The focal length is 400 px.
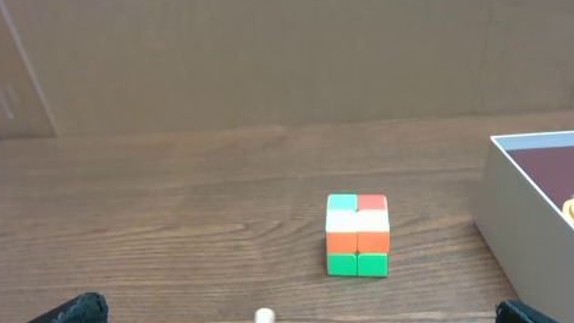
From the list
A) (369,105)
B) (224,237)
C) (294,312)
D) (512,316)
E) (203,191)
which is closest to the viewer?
(512,316)

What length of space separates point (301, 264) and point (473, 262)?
5.76 inches

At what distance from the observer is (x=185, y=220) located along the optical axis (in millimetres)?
418

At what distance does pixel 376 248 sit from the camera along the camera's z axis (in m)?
0.307

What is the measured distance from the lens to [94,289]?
0.342m

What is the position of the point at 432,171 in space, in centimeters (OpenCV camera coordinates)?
(17.2, 1.2, 45.8)

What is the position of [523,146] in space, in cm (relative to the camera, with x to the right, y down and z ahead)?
(20.2, -1.3, 32.9)

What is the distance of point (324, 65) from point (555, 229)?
38.7 cm

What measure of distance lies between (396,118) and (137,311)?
439 millimetres

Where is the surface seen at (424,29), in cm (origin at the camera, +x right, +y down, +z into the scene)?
(18.6, -17.7, 53.2)

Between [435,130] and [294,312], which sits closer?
[294,312]

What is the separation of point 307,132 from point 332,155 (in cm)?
8.2

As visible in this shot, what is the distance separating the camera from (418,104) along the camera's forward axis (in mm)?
584

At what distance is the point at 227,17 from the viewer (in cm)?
53.9

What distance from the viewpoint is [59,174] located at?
1.771 feet

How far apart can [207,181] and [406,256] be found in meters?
0.255

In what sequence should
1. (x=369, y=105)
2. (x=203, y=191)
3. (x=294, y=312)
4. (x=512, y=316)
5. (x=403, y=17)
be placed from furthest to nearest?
(x=369, y=105), (x=403, y=17), (x=203, y=191), (x=294, y=312), (x=512, y=316)

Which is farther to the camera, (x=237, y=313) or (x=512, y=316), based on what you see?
(x=237, y=313)

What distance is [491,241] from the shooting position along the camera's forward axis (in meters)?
0.328

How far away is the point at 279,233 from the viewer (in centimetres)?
38.6

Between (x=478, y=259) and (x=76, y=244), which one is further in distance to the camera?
(x=76, y=244)

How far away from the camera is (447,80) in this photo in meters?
0.563

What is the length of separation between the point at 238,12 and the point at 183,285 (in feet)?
1.191
